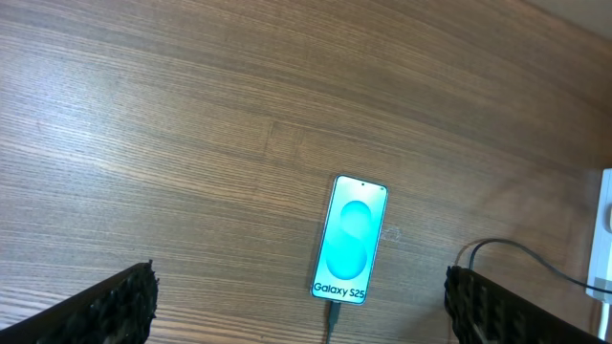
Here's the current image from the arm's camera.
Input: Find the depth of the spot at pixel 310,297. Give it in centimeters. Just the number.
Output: 36.3
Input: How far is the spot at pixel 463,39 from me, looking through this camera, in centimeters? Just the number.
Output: 43.9
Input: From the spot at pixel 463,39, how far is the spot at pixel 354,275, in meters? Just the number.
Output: 0.362
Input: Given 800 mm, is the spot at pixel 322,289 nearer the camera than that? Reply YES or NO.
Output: YES
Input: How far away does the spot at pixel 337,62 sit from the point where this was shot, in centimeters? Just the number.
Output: 38.7
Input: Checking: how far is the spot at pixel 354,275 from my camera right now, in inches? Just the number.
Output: 14.5
